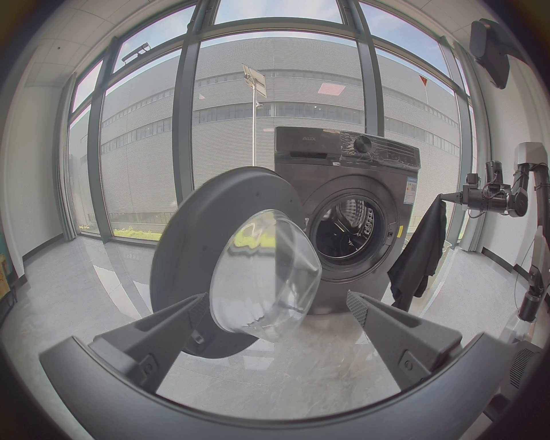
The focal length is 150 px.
For this image, is the camera closer to pixel (165, 205) or not, when compared with the door @ (229, 258)? (yes/no)
Answer: No
Say the depth of pixel (325, 89). Roughly is fine. Tell me briefly.
Answer: 905 millimetres or so.
How far apart, point to point, are pixel (165, 205) and the door @ (229, 258)? Roughly is fine. Tell me briefly.
Answer: 1395 millimetres or so.
Could you estimate how far pixel (191, 185) is from the camera? Roughly is fine. Tell me briefly.
Answer: 1131 millimetres from the camera.
is the camera less than 1000 millimetres away from pixel (361, 249)
(yes/no)
Answer: Yes
